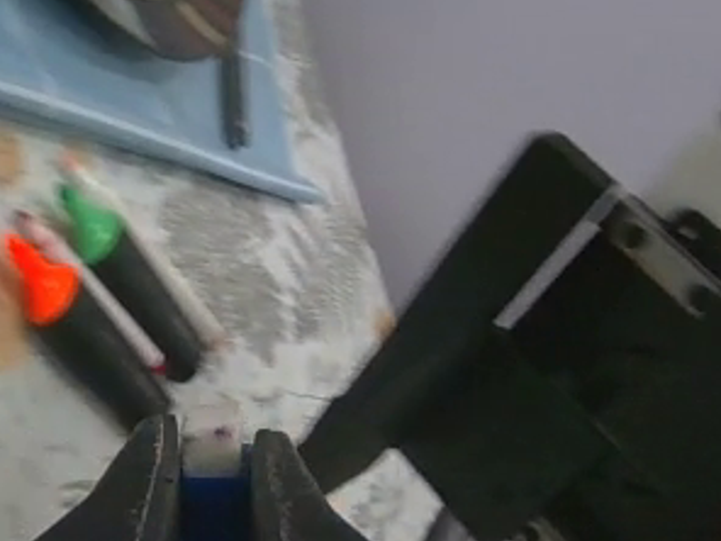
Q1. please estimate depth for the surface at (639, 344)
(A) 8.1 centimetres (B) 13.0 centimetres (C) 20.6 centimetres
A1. (C)

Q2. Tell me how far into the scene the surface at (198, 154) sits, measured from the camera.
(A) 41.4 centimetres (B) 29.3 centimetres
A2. (A)

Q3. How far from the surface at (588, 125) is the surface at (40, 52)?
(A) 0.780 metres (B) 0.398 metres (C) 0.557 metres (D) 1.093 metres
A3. (B)

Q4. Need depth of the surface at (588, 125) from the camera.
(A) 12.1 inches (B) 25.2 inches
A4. (B)

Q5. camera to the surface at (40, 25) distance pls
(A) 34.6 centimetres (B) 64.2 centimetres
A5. (A)

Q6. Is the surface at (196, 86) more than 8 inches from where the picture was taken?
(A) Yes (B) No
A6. (A)

